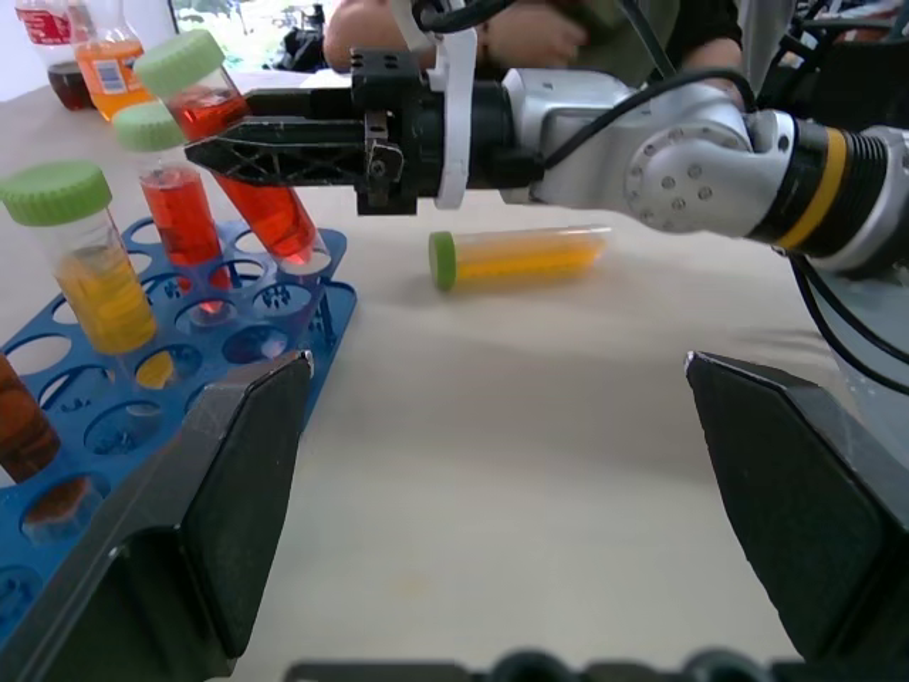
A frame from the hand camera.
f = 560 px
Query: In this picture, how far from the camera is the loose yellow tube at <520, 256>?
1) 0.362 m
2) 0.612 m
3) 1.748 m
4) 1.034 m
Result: 1
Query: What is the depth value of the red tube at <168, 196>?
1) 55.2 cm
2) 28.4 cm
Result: 2
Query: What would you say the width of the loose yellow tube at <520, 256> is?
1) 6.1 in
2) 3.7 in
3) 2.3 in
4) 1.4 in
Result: 4
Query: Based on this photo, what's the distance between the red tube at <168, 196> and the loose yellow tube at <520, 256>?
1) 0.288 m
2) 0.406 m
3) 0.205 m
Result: 3
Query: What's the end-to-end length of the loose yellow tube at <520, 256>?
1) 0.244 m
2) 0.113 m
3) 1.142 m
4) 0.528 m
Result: 2
